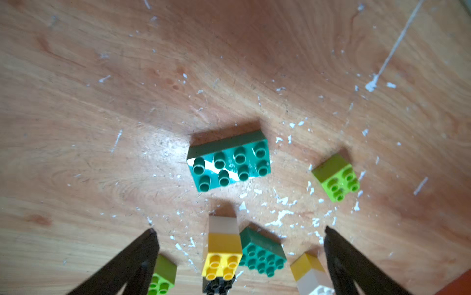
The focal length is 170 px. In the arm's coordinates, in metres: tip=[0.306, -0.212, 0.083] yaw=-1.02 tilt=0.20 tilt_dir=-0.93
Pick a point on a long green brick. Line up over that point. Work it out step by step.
Long green brick: at (228, 163)
Where the gripper would land: (227, 184)
Offset right in the image ~ 0.002 m
Offset up in the image ~ 0.016 m
Image right, in the arm's axes = (cos(yaw), sin(yaw)) = (cos(-1.02), sin(-1.02)) = (0.523, -0.852)
Image up, in the arm's axes = (-sin(yaw), cos(yaw)) = (0.852, 0.523)
Move = offset right * image right + offset up * image up = 0.002 * (0.523, -0.852) + 0.016 * (0.852, 0.523) = (0.015, 0.007) m
Target = tip + move = (0.306, -0.212) + (0.015, 0.007) = (0.321, -0.205) m
Length of the move = sqrt(0.015**2 + 0.007**2) = 0.017 m
Lined up to begin with (within 0.02 m)? 0.017 < 0.02, so yes
